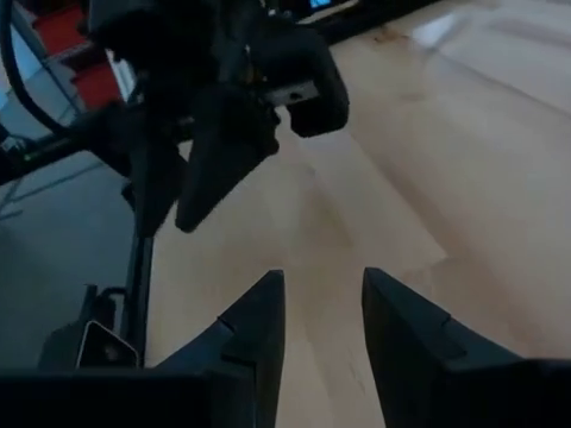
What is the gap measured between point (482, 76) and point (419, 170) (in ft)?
0.465

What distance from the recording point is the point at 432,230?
9.49 inches

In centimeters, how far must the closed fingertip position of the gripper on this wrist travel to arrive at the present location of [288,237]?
16.9

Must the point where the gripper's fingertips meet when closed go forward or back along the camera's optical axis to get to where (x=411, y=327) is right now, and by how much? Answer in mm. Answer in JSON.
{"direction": "back", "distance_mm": 39}

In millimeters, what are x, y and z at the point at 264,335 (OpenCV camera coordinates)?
(-4, 21, 67)

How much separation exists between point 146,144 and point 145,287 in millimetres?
112

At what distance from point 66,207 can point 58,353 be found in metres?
2.294

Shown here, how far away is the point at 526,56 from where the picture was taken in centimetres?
35.5

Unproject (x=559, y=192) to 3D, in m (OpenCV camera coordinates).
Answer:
(0.164, -0.013, 0.232)

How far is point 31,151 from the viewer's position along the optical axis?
551 mm

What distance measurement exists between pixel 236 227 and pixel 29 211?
98.28 inches

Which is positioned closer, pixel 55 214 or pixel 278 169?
pixel 278 169

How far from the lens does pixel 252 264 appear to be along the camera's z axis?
269mm

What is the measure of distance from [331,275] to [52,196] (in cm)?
256.0

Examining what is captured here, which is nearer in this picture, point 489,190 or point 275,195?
point 489,190

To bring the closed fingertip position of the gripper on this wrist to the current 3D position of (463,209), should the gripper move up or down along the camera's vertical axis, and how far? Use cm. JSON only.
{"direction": "up", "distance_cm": 2.2}

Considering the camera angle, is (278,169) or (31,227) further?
(31,227)

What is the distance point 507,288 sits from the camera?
198 mm

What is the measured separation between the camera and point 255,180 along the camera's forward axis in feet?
1.137

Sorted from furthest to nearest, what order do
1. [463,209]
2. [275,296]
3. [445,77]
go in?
[445,77] > [463,209] > [275,296]

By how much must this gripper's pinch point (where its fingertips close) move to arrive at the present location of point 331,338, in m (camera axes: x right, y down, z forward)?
(0.015, 0.048, 0.099)

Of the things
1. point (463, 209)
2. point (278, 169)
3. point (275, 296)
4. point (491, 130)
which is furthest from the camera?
point (278, 169)

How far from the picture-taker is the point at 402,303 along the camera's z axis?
8.0cm

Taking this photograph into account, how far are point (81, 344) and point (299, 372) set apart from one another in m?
0.109

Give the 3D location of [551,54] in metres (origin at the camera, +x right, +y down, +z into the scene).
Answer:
(0.238, -0.143, 0.346)

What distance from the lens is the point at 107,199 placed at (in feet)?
6.842

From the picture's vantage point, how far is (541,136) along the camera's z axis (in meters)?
0.272
